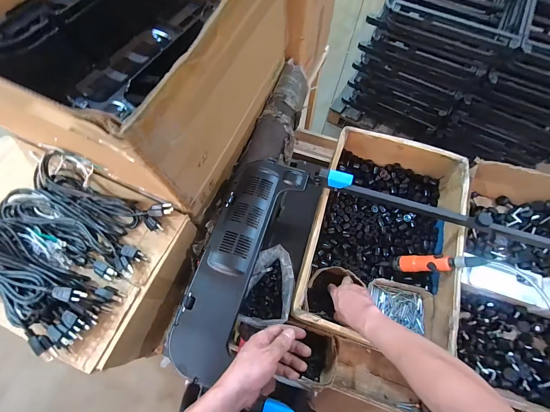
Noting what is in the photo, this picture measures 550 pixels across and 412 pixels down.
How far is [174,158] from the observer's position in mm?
486

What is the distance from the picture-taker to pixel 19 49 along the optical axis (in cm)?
53.6

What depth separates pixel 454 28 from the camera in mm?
1119

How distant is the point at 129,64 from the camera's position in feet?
2.12

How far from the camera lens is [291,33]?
0.78m

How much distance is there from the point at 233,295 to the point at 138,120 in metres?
0.37

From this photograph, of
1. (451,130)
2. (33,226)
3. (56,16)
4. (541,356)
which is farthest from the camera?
(451,130)

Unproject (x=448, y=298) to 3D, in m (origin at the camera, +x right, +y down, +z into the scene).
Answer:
(0.396, 0.211, 0.635)

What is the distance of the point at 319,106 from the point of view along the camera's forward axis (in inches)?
73.34

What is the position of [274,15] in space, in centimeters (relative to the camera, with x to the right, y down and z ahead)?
(-0.2, -43.9, 64.2)

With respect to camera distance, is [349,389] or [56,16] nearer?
[56,16]

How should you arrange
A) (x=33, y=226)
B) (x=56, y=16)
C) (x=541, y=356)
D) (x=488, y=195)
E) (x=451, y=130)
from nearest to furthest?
1. (x=56, y=16)
2. (x=33, y=226)
3. (x=541, y=356)
4. (x=488, y=195)
5. (x=451, y=130)

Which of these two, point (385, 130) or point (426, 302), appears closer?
point (426, 302)

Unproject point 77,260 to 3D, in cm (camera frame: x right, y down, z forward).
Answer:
(-43.1, 12.0, 60.7)

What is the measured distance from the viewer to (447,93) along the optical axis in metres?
1.34

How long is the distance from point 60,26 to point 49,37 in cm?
3.3

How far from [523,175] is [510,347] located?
490 mm

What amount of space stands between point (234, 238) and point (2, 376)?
1.53 m

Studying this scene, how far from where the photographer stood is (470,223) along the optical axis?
62.3 centimetres

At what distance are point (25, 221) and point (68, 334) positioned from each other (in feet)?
0.94

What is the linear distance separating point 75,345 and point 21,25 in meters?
0.62

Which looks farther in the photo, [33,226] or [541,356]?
[541,356]

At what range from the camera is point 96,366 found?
0.52m
